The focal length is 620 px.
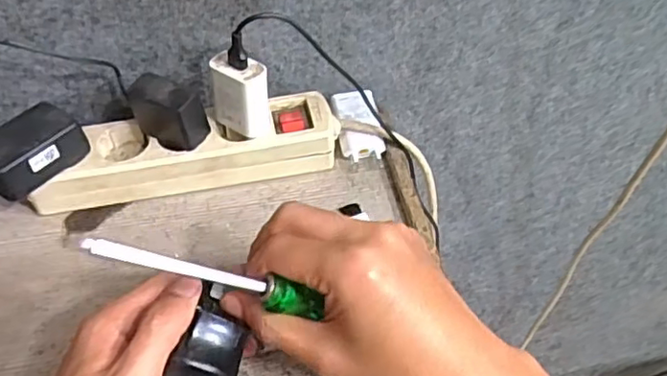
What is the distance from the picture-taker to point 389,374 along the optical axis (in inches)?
11.76

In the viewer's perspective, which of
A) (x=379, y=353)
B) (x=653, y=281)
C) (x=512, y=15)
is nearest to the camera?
(x=379, y=353)

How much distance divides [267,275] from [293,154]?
17.3cm

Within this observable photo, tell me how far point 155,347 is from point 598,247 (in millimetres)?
643

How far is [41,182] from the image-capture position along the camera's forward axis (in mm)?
426

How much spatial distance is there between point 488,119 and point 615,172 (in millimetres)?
190

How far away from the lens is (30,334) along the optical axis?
402 mm

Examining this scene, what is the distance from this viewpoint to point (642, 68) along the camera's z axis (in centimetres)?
57.6

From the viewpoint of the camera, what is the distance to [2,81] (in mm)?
458

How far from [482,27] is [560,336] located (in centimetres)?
60.4

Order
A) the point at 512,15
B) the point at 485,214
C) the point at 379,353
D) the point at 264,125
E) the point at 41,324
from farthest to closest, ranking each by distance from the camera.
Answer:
the point at 485,214, the point at 512,15, the point at 264,125, the point at 41,324, the point at 379,353

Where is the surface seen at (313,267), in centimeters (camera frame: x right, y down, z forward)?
(-0.9, 3.8, 29.4)

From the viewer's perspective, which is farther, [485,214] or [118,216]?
[485,214]

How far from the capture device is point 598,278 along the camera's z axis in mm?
847

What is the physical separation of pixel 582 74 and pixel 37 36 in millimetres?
455

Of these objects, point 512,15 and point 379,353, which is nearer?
point 379,353

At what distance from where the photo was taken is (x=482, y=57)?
0.530m

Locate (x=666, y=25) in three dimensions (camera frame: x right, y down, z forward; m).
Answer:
(0.293, -0.143, 0.542)

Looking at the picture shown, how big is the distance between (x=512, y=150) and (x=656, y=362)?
714mm

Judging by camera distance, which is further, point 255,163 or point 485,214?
point 485,214

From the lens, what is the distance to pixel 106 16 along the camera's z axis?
437 millimetres

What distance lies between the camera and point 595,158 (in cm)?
65.7

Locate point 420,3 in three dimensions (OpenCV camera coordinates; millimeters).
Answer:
(67, -143, 478)
